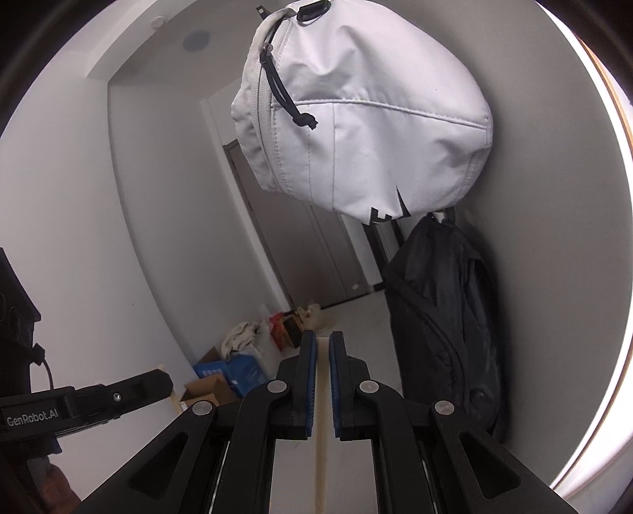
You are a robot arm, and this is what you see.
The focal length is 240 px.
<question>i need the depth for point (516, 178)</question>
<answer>It's 5.3 inches away.</answer>
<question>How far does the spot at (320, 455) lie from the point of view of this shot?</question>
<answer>Close to 4.2 inches.</answer>
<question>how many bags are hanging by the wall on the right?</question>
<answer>there are two of them.</answer>
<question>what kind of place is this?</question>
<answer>it looks like an indoor hallway or entryway with plain walls and a door at the end.</answer>
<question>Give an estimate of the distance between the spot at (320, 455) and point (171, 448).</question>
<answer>Best guess: 3.4 inches.</answer>
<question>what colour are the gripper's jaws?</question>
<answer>mostly black</answer>
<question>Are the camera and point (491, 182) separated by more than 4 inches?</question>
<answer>yes</answer>
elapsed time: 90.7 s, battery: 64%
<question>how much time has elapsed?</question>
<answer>90.7 seconds have elapsed.</answer>
